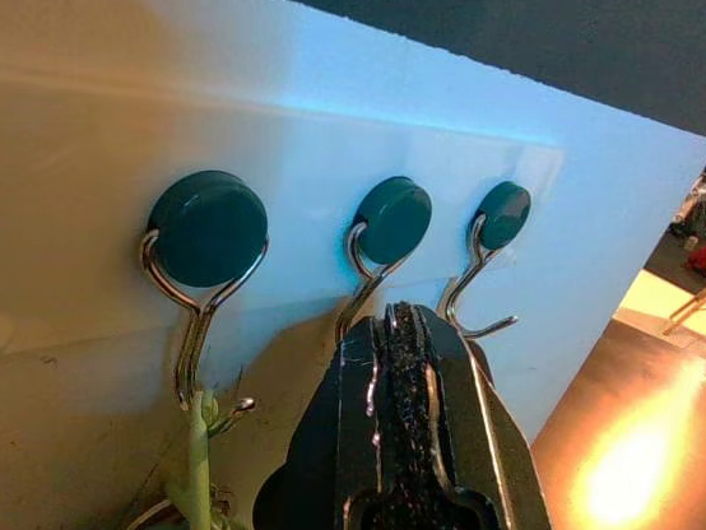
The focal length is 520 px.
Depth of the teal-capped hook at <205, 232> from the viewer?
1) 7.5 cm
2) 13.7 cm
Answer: 1
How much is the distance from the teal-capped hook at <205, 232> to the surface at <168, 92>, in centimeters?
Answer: 2.0 cm
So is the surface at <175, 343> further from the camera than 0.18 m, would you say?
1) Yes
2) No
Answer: 2
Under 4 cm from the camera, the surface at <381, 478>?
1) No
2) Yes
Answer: 1
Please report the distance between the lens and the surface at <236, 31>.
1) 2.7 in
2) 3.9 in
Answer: 1
